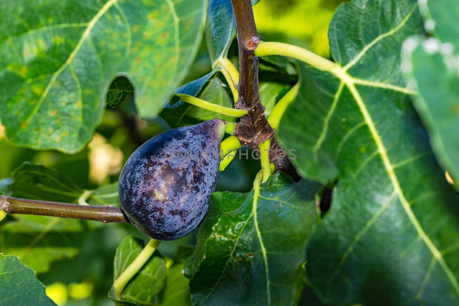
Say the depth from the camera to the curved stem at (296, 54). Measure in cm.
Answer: 27.2 cm
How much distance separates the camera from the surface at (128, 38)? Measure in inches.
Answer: 10.0 in
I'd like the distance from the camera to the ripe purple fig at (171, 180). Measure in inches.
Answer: 11.2 in
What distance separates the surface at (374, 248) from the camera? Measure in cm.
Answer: 26.9 cm
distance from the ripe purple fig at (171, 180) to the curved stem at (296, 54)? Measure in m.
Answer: 0.076 m
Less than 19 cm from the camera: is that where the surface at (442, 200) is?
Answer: No
